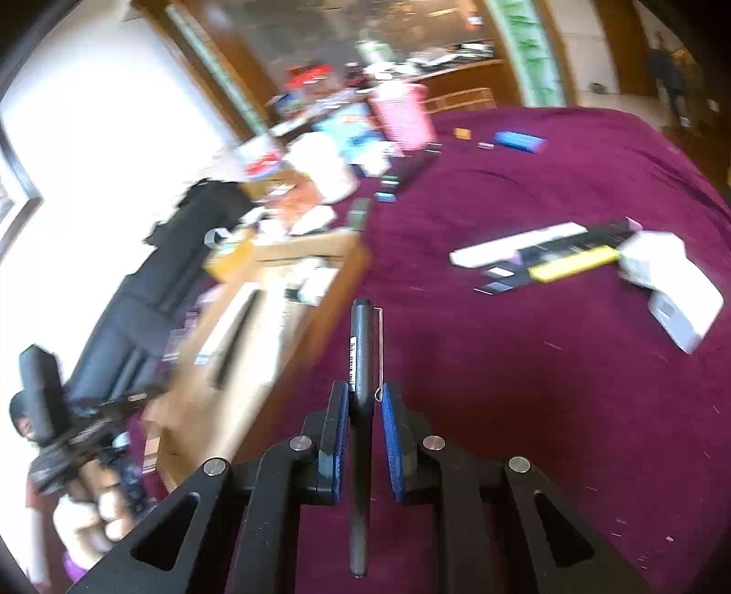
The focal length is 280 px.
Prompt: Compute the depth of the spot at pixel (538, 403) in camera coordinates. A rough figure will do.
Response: 144 mm

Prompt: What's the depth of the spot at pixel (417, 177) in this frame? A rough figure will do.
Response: 388 mm

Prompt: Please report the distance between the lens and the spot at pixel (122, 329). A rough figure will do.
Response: 886 mm

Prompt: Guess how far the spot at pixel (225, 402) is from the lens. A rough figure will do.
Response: 268 mm

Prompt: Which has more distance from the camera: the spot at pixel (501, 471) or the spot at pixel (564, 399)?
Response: the spot at pixel (564, 399)

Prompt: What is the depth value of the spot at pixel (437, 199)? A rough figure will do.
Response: 327 mm

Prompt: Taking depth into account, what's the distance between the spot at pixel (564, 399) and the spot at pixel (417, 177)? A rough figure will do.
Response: 366 mm

